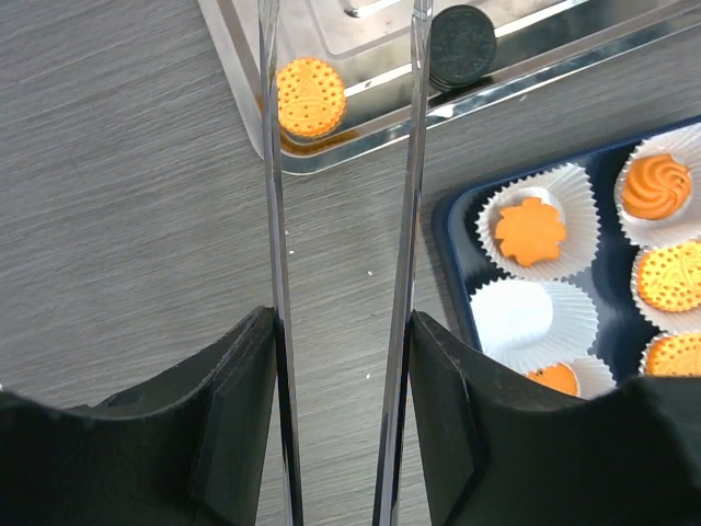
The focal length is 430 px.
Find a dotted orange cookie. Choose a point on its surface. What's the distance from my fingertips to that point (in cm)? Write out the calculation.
Where the fingertips would meet: pixel (341, 318), depth ≈ 14.9 cm
Dotted orange cookie: pixel (310, 87), depth ≈ 27.2 cm
Ahead = object depth - fingertip depth = 27.2 - 14.9 = 12.3 cm
Right of the fingertips ≈ -2.3 cm
Down from the fingertips ≈ -13.1 cm
Total distance = √(ahead² + right² + down²) = √(12.3² + (-2.3)² + (-13.1)²) = 18.1 cm
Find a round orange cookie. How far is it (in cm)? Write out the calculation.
Pixel: (668, 271)
Edges: (668, 248), (668, 311)
Size in pixels = 311 - 248 = 63 px
Physical size ≈ 4.0 cm
Depth = focal length · physical size / size in pixels = 430 · 4.0 / 63 = 27.3 cm
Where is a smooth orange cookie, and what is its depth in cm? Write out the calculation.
Pixel: (529, 230)
Edges: (500, 243), (560, 221)
Size in pixels = √((560 - 500)² + (243 - 221)²) = 64 px
Physical size ≈ 3.9 cm
Depth = focal length · physical size / size in pixels = 430 · 3.9 / 64 = 26.2 cm
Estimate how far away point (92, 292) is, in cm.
30.8
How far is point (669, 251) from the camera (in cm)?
26.7
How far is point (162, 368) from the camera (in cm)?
31.1
